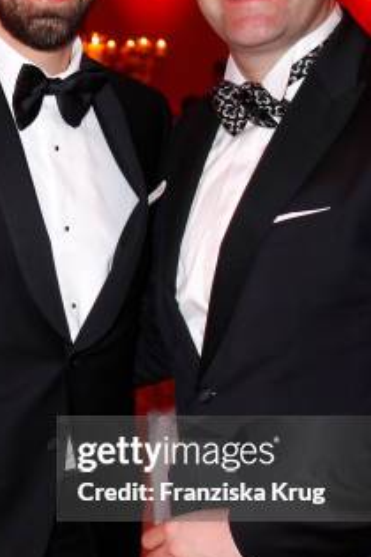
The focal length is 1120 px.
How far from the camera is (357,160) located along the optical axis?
5.20 feet

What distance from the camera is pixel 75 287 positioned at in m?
1.88

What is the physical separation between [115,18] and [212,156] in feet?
38.4

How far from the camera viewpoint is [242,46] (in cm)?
184

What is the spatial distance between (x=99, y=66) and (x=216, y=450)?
734 mm

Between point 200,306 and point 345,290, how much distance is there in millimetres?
299

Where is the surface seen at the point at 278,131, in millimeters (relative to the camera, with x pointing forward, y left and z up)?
(1699, -140, 221)

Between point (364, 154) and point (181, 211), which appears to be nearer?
point (364, 154)

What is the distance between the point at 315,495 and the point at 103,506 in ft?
1.73

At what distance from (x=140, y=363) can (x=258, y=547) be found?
2.14 feet

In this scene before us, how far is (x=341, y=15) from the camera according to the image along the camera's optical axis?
73.2 inches

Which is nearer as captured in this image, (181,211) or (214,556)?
(214,556)

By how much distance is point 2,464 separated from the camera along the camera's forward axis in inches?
70.8

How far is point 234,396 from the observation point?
5.58 ft

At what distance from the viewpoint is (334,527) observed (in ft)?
4.97

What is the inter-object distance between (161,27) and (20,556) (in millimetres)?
12824

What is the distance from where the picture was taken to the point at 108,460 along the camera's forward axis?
1.97 meters

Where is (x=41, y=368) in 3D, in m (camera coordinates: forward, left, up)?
(1.80, 0.23, -0.15)

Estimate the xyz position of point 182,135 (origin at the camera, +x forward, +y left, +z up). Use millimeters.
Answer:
(2080, 5, 266)

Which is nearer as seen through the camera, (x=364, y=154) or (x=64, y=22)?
(x=364, y=154)

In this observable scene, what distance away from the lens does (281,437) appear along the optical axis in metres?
1.67
